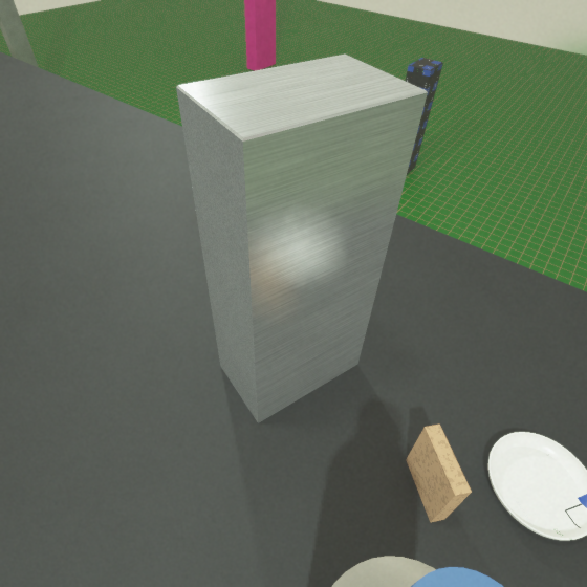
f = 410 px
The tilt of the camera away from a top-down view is 44 degrees.
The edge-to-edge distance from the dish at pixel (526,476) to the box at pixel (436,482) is 3.6 cm.
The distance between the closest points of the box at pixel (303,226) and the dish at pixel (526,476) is 11.1 cm.
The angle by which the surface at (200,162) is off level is 90 degrees.
